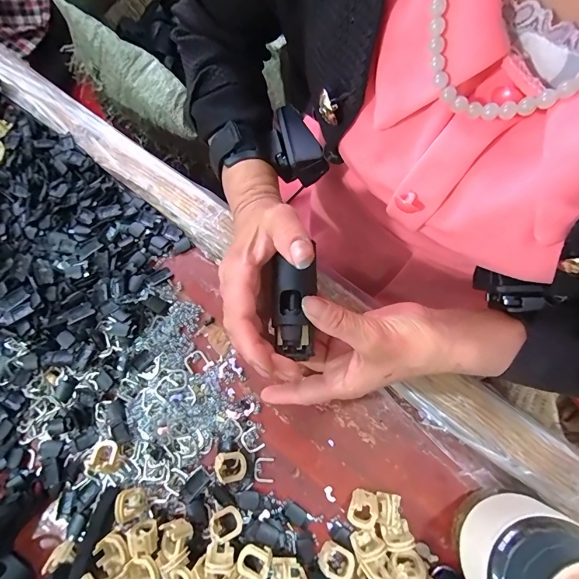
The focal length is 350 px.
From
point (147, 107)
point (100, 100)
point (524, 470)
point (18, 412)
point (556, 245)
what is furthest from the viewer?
point (100, 100)

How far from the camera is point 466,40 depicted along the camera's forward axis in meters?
0.15

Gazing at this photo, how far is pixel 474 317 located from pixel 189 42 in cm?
30.4

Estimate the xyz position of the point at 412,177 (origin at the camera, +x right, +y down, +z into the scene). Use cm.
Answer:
(6.7, -6.1, 19.1)

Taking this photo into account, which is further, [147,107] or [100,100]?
[100,100]

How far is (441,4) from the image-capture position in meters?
0.15

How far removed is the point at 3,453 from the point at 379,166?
390 mm

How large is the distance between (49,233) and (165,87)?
204mm

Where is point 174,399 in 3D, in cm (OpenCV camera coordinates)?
(-9.9, 9.5, 30.5)

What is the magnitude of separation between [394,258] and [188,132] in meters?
0.27

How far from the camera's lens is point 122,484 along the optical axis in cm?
29.7

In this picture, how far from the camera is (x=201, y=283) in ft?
1.12

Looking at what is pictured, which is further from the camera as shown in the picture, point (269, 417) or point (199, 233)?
point (199, 233)

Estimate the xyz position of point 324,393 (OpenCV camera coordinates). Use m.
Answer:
(0.025, 0.074, 0.249)

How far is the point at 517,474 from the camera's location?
0.27 m

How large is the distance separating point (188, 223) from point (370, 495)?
288 mm

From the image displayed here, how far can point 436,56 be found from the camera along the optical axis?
0.15 m

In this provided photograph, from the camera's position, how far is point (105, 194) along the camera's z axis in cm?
35.7

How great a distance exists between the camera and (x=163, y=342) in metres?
0.32

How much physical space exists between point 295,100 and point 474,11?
1.187 feet

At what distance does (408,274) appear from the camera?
337mm

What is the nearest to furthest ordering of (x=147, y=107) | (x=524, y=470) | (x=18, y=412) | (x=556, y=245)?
(x=556, y=245) → (x=524, y=470) → (x=18, y=412) → (x=147, y=107)

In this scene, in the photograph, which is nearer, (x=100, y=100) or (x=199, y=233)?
(x=199, y=233)
